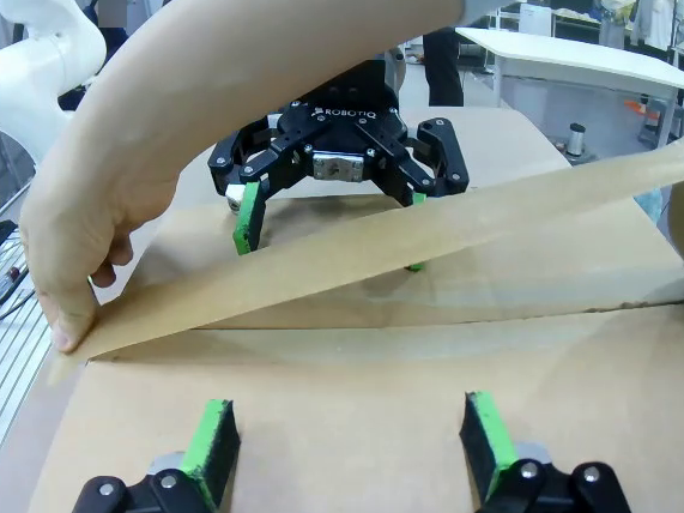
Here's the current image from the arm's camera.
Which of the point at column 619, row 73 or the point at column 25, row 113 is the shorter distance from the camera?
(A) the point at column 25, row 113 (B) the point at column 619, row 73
(A)
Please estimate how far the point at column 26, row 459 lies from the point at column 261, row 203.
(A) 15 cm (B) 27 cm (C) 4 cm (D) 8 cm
(B)
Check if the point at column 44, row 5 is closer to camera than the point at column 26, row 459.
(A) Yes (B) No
(B)
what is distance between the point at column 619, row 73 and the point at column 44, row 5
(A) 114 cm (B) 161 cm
(B)
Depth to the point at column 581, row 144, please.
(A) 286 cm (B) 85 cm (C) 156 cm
(C)
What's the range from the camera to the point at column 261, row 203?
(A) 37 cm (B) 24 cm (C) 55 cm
(B)
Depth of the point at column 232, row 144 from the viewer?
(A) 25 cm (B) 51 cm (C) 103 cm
(A)
